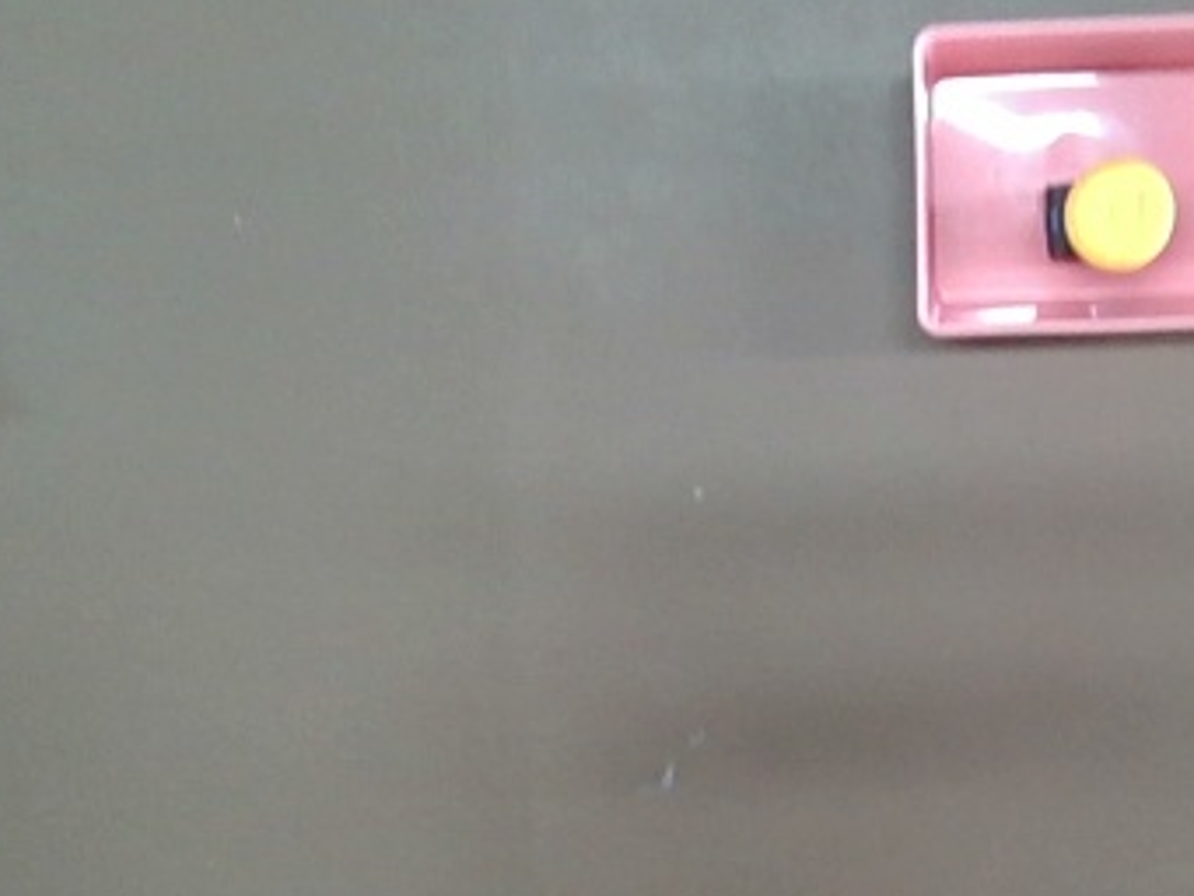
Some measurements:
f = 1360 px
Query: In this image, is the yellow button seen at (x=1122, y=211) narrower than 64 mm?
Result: Yes.
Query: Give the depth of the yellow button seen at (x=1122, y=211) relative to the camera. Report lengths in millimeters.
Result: 485 mm.
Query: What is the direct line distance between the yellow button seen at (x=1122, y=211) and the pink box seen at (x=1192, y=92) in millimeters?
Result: 101 mm.
